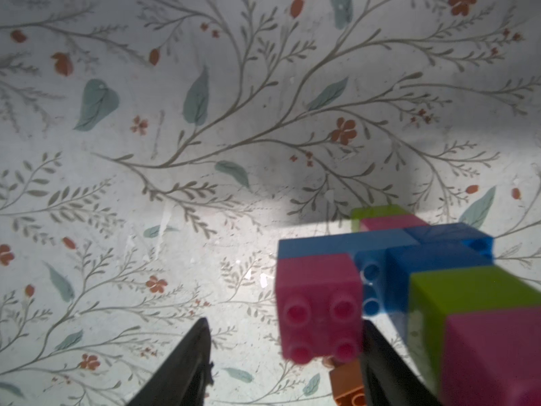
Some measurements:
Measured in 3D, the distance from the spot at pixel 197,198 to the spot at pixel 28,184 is 107 millimeters.
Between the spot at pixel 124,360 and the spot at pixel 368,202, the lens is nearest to the spot at pixel 368,202.
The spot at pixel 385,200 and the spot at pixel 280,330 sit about 109 millimeters from each other.
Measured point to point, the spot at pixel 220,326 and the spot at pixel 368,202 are 139 millimeters apart.
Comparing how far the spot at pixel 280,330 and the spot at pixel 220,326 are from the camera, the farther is the spot at pixel 220,326.
